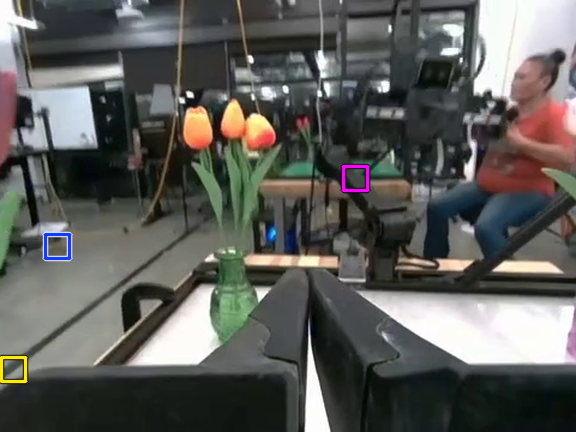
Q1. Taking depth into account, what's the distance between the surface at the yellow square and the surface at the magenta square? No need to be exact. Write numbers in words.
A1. Two hundred nine centimetres.

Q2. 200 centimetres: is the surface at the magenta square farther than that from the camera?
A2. No.

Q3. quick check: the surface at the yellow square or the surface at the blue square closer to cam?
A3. The surface at the yellow square.

